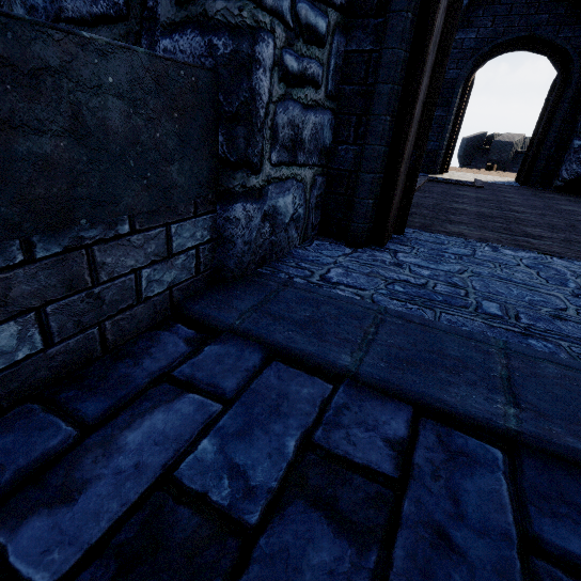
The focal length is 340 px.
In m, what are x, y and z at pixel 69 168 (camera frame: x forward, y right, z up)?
(1.00, -0.66, 0.37)

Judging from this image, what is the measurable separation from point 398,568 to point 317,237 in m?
2.37

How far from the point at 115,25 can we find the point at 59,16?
466 mm

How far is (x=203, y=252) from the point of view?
172 centimetres

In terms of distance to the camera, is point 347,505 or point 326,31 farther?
point 326,31

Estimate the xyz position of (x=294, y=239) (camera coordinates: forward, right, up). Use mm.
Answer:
(2508, 21, 370)

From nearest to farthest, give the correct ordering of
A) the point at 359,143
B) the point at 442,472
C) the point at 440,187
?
the point at 442,472, the point at 359,143, the point at 440,187

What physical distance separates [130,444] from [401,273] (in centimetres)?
187

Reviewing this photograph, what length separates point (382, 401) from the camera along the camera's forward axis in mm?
1254

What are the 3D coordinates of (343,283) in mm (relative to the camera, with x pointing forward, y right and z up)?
(2054, 309, 40)

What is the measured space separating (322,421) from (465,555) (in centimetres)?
47

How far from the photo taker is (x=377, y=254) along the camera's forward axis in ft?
8.63

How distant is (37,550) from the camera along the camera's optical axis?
71 cm

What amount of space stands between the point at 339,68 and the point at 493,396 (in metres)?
2.25

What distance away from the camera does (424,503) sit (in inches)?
36.0

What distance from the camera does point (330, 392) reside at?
4.20 feet

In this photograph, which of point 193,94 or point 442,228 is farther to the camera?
point 442,228

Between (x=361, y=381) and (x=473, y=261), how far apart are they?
1.91m

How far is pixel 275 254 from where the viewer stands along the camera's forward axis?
2.28 meters

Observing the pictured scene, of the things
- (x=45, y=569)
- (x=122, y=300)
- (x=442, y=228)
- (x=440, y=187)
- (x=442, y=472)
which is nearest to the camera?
(x=45, y=569)

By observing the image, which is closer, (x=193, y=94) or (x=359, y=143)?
(x=193, y=94)

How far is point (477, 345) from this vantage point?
1565 millimetres

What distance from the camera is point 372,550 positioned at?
2.66 feet
